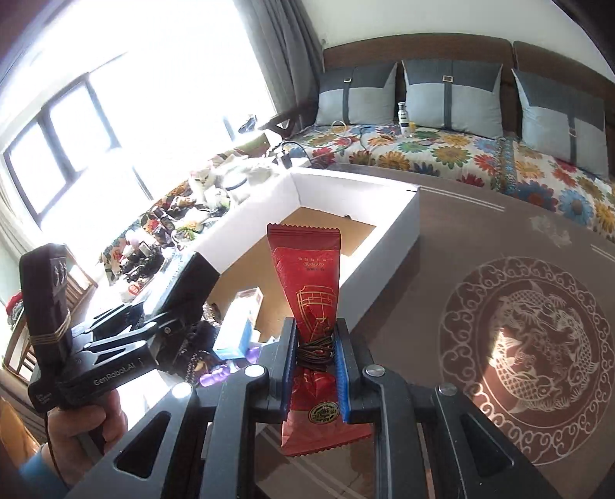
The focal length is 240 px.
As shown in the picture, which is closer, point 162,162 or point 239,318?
point 239,318

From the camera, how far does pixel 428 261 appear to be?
1.166 ft

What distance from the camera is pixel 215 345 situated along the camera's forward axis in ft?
0.913

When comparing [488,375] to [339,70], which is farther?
[339,70]

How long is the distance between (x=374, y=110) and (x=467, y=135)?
0.555 m

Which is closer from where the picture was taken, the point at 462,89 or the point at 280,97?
the point at 462,89

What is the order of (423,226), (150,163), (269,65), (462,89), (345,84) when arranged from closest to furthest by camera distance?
(423,226) → (462,89) → (345,84) → (269,65) → (150,163)

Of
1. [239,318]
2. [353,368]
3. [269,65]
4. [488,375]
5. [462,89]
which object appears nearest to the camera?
[353,368]

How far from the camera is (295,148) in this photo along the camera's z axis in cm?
121.7

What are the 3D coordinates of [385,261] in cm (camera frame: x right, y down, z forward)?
(10.8, 1.6, 31.9)

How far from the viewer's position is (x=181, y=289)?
0.619 ft

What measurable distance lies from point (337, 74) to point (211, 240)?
4.781 ft

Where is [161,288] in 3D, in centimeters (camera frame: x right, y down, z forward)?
(-13.6, 3.4, 19.0)

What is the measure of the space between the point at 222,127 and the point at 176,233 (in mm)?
2865

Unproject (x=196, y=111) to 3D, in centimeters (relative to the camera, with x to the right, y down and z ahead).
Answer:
(-148.7, -187.0, 255.4)

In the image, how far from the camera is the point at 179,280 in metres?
0.187

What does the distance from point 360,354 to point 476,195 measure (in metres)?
0.531

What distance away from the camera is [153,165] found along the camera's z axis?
8.076 feet

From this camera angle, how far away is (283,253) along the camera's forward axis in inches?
4.68

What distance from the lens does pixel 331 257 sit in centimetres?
11.9

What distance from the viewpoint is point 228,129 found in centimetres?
298.9

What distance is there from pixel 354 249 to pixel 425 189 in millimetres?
259

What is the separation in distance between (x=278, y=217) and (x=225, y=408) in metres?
0.509
